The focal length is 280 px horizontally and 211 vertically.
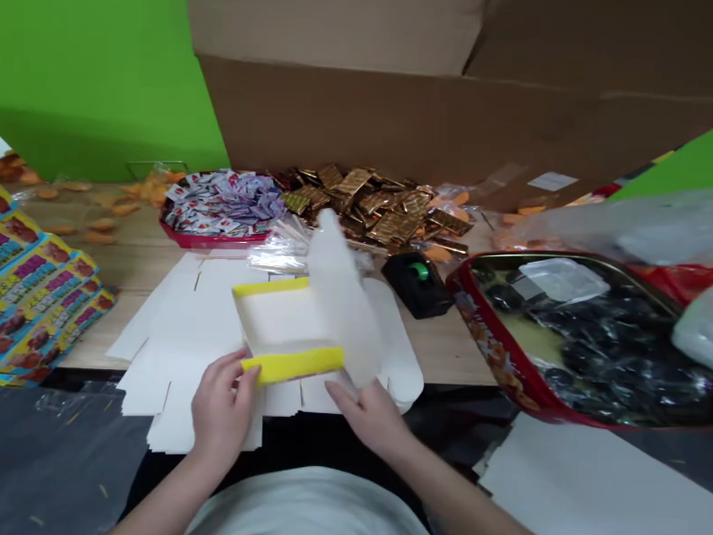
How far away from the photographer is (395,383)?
430 millimetres

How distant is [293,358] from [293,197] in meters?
0.434

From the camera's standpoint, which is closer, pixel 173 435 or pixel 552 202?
pixel 173 435

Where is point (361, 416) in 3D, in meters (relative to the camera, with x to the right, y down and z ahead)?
(0.002, 0.216, 0.318)

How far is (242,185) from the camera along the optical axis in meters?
0.617

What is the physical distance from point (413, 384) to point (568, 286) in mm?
405

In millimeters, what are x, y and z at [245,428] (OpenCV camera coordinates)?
(-118, 228, 281)

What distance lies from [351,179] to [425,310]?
0.386 metres

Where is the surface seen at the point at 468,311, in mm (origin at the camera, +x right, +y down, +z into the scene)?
(188, 103, 564)

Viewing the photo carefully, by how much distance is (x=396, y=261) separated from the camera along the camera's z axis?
581 mm

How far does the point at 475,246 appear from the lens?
72.3 centimetres

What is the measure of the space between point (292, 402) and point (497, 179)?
28.49 inches

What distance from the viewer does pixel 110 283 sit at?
0.440 meters

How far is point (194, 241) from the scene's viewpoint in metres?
0.516

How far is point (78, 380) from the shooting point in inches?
30.48

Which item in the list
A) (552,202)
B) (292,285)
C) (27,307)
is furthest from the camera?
(552,202)

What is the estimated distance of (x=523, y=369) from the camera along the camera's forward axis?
0.455 m

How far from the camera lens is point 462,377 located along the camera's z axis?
48.6 centimetres

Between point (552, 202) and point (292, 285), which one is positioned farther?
point (552, 202)

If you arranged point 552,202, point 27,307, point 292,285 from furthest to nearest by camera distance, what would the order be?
point 552,202 → point 292,285 → point 27,307

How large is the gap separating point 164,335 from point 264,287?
0.621 feet

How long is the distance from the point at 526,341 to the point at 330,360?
1.309 ft
